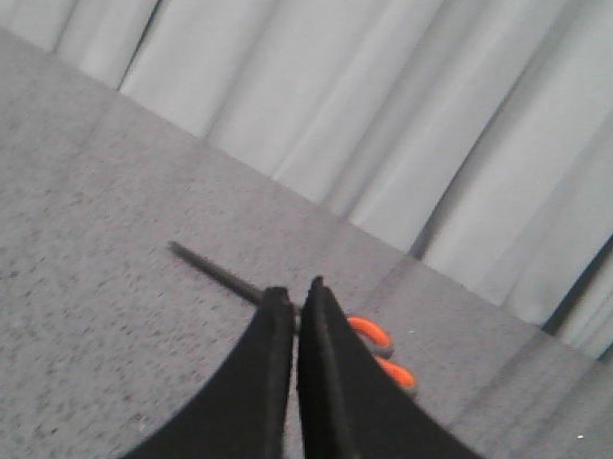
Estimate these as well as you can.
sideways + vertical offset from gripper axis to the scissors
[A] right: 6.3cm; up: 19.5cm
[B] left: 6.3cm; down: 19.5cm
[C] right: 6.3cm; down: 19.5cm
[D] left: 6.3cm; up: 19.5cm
[C] right: 6.3cm; down: 19.5cm
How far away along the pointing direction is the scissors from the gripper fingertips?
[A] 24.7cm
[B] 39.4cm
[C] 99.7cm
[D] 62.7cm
[A] 24.7cm
